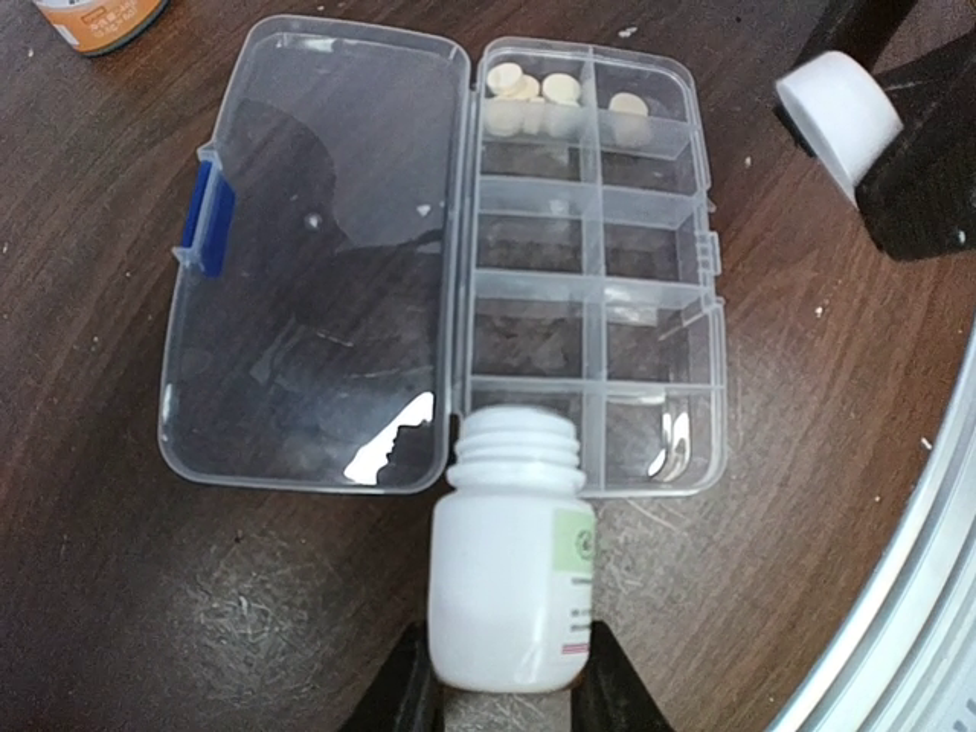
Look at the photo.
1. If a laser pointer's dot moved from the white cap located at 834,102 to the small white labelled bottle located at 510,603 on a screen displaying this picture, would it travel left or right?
left
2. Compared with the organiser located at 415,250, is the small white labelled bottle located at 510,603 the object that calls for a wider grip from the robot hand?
no
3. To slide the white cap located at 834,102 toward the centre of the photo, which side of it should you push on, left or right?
right
